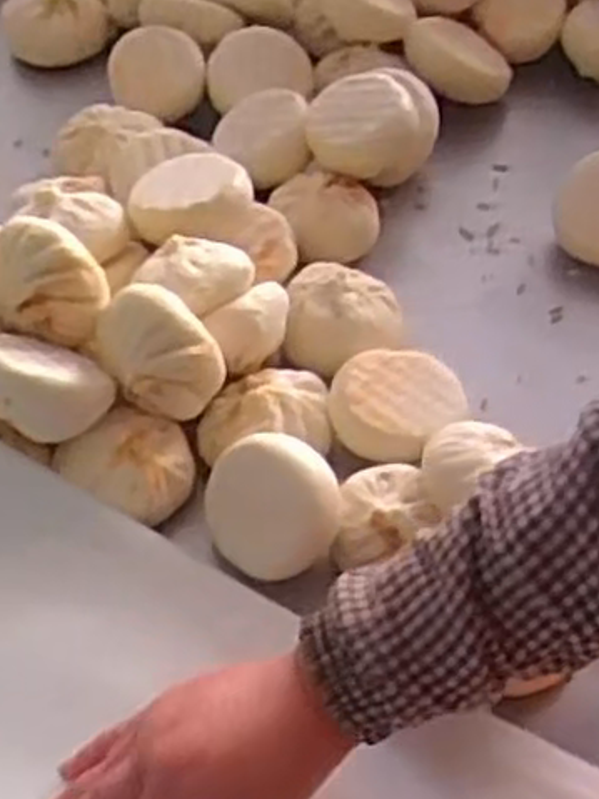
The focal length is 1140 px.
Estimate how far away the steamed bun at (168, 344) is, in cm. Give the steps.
Edge pixels: (109, 302), (206, 408)
Real size ≈ 8.1 cm
Size in the image = √((206 - 109)² + (408 - 302)²) = 144 px
Depth = focal length × real size / size in the image = 1140 × 8.1 / 144 = 64.1 cm
